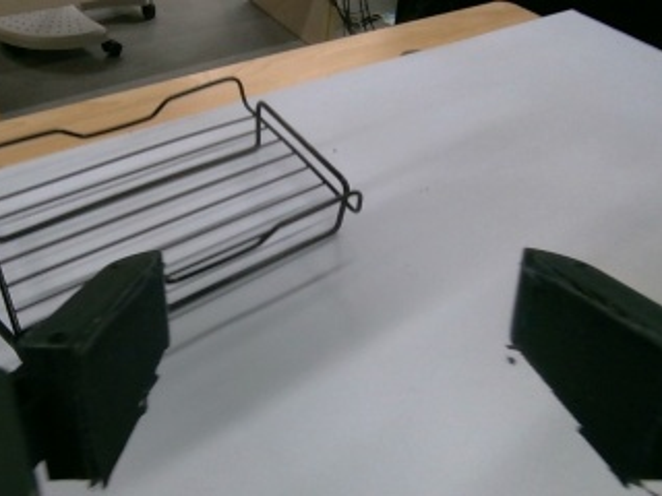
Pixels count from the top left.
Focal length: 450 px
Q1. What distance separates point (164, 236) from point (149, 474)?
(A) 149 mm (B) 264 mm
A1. (A)

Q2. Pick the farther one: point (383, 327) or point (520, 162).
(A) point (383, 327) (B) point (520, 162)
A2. (B)

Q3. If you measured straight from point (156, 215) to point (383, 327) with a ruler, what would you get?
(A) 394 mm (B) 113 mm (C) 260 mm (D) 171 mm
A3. (D)

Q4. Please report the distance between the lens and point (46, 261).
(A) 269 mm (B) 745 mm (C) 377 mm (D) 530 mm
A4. (A)

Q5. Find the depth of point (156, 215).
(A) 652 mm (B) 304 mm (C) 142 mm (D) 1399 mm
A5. (B)

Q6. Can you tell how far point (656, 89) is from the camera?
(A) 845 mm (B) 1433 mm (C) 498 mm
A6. (C)

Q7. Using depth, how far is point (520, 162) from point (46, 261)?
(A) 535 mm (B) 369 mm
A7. (B)

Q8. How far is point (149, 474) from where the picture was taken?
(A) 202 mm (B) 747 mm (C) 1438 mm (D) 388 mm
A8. (A)

